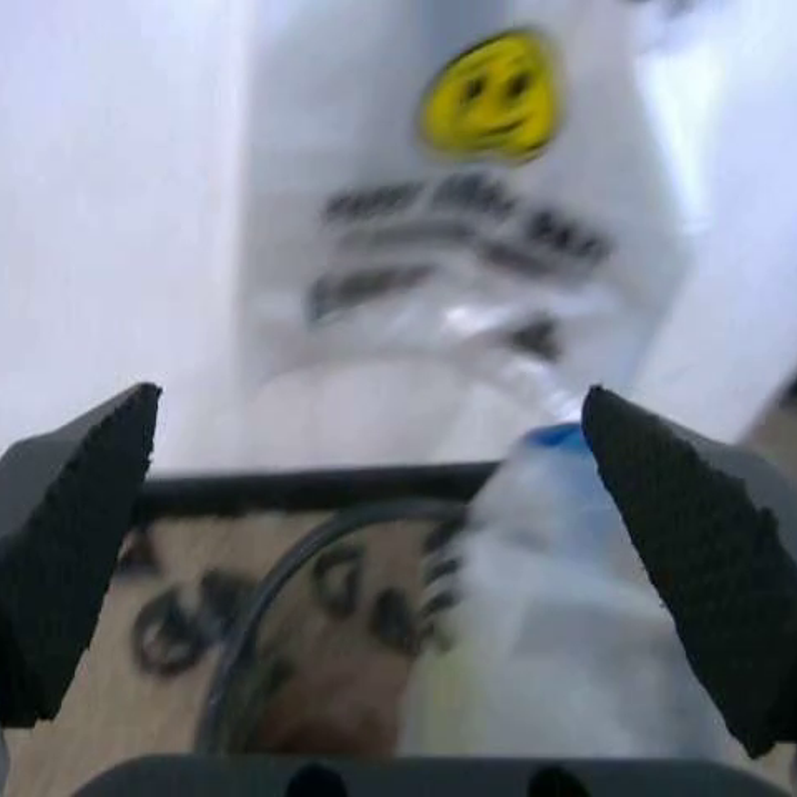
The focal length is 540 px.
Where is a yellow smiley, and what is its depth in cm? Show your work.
Location: (490, 100)
Edges: (425, 95), (555, 95)
Size in pixels = 555 - 425 = 130 px
Real size ≈ 8.5 cm
Depth = focal length · real size / size in pixels = 540 · 8.5 / 130 = 35.3 cm
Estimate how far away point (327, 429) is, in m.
0.528
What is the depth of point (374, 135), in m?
0.334
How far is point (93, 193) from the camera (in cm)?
35.5
